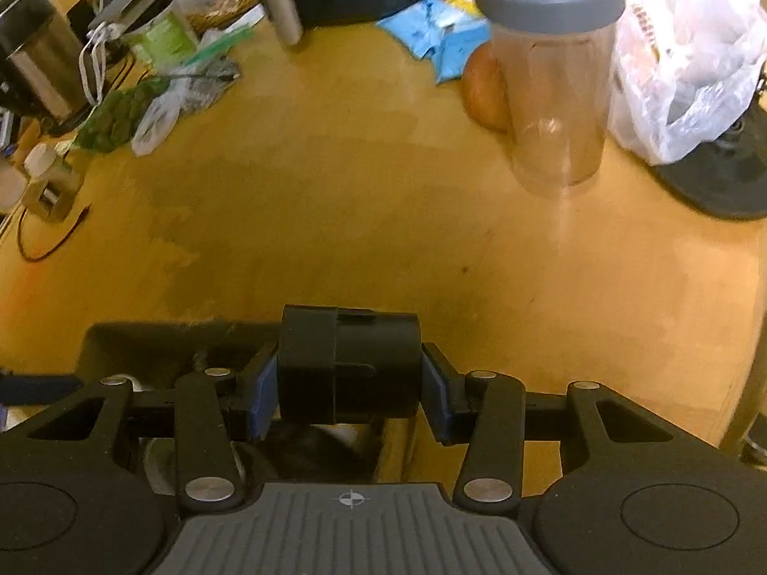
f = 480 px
Question: Suppose the kettle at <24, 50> slid a tiny bit right within the picture. Would its on-screen distance from the black cylinder at <348, 364> grow?
Answer: no

Question: Suppose the black cylinder at <348, 364> and the kettle switched positions. On which side of the black cylinder at <348, 364> would the kettle then be, left or right?
Answer: right

Question: If a gradient fades the image to black at its top edge, which of the kettle or the black cylinder at <348, 364> would be dimmed more?
Answer: the kettle

Question: To focus on the kettle instead of the black cylinder at <348, 364>, should a photographer set the lens farther or nearer?
Answer: farther

Question: Suppose a haze effect is added that grows stronger toward the top of the picture; which of the kettle or the black cylinder at <348, 364> looks hazier?
Answer: the kettle

